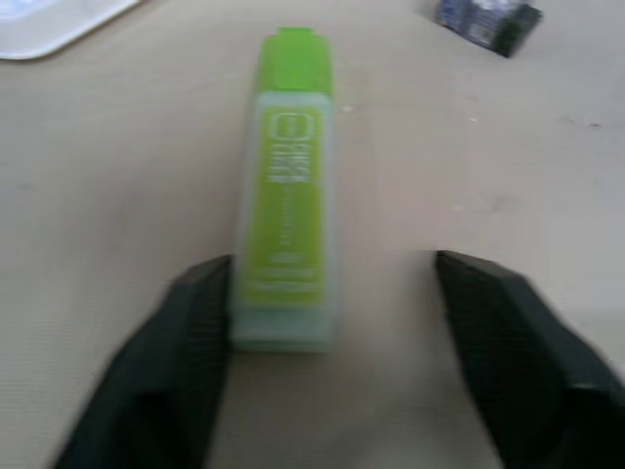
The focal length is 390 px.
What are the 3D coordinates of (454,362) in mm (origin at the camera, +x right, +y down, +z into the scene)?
(36, 32, 94)

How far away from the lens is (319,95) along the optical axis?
11.8 cm

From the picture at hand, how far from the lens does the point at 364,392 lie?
9.0 centimetres

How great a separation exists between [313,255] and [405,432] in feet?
0.15

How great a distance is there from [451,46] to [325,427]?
0.512ft

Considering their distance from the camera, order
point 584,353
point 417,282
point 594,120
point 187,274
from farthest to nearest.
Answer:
1. point 594,120
2. point 417,282
3. point 187,274
4. point 584,353

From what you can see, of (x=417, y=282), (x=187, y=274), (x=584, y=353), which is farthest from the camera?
(x=417, y=282)

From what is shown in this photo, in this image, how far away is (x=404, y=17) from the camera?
172 mm

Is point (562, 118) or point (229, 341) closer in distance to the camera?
point (229, 341)

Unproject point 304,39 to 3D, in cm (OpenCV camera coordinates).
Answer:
(-0.1, -6.9, 13.5)

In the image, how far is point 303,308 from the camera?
84mm

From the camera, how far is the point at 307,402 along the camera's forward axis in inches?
3.43

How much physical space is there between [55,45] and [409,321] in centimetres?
17.0

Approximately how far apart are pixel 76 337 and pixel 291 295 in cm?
5.8

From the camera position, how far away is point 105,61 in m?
0.15

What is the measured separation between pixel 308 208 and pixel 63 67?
5.00 inches

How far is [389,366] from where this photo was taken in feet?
0.30

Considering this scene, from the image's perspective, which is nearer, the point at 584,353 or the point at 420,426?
the point at 584,353

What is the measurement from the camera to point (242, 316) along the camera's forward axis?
0.276ft

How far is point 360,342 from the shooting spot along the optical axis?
95mm

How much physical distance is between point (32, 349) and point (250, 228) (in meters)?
0.06

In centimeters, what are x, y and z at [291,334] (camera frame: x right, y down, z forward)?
(-0.4, 2.2, 8.4)

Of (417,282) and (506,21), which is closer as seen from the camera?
(417,282)
